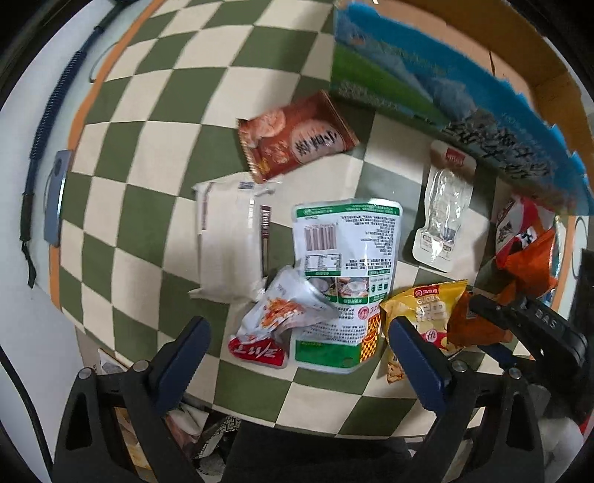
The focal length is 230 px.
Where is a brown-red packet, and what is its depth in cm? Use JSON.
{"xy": [289, 136], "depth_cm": 16.8}
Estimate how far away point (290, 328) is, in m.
0.193
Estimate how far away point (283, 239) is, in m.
0.186
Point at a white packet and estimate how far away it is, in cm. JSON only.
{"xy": [232, 220], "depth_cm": 16.3}
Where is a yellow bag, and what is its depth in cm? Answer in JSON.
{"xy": [427, 305], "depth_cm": 16.8}
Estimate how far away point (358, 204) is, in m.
0.170
